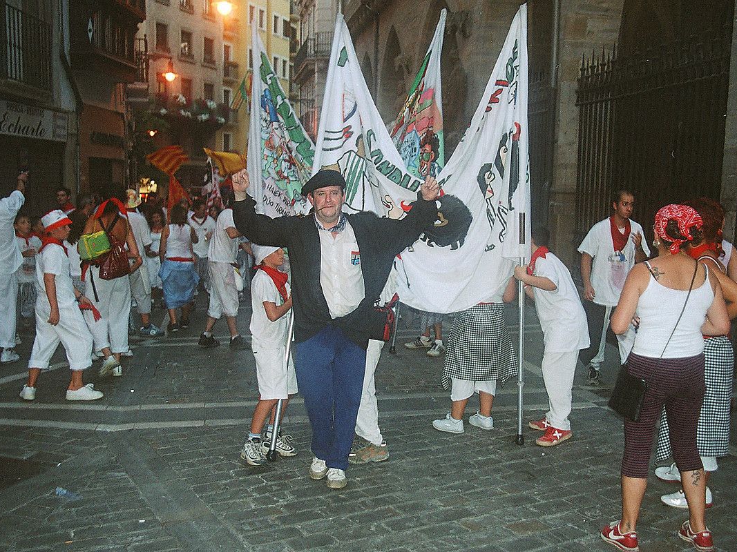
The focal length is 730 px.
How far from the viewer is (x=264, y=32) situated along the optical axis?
58406mm

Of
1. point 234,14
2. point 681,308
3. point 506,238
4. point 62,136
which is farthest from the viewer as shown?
point 234,14

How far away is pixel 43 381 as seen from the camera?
7454 mm

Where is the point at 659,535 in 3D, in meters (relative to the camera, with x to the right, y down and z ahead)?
(1.62, 1.45, 4.06)

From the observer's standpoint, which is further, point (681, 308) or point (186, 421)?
point (186, 421)

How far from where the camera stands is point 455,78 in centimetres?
1509

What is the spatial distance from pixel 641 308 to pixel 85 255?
567 cm

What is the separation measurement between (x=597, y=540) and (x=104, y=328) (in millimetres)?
5450

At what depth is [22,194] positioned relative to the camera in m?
8.69

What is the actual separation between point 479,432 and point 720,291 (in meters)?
2.45

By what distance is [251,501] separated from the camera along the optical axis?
4469 millimetres

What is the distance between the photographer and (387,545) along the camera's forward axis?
390 cm

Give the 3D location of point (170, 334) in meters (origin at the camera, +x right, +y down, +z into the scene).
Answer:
(-2.75, 0.81, 10.19)

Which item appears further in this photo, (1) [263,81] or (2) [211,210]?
(2) [211,210]

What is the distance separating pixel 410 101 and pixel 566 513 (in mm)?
4494

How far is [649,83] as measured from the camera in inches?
370

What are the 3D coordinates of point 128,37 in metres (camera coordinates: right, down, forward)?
(-7.71, -7.68, 23.62)

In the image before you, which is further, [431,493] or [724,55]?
[724,55]

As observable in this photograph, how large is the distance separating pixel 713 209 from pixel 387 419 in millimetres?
3084

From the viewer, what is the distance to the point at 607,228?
24.0ft

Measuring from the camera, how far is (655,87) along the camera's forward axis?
9242 mm

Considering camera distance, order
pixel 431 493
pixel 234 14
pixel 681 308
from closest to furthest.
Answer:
1. pixel 681 308
2. pixel 431 493
3. pixel 234 14

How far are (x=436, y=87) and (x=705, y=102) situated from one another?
3488 millimetres
